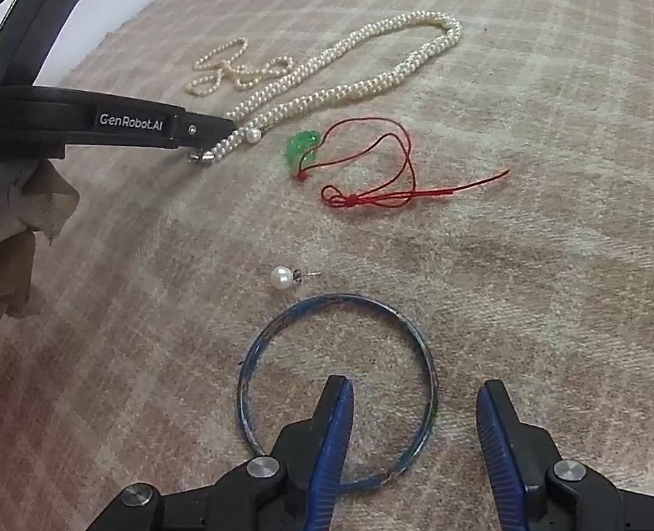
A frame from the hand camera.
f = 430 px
Please tell me the depth of pixel [268, 403] as seen from the camera. A rough figure will do. Approx. 14 cm.
Give me the range from the camera to pixel [568, 271]. A rough figure will do. Approx. 13 cm.
Camera-to-pixel [339, 21] range? A rough figure will do. Approx. 27 cm.
If I'm looking through this camera, how far away is pixel [96, 311]? A rough figure will do. Approx. 20 cm.
Depth of pixel [408, 495] from the viewer? A rough figure will do. Approx. 11 cm.
From the camera's point of view, is pixel [531, 288] more than 9 cm away? Yes.
